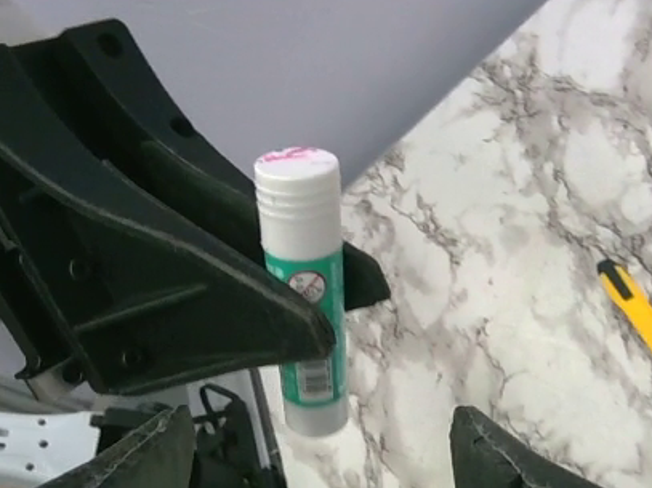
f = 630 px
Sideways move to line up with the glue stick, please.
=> Left by 0.5 centimetres.
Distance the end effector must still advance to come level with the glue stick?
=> 3.5 centimetres.
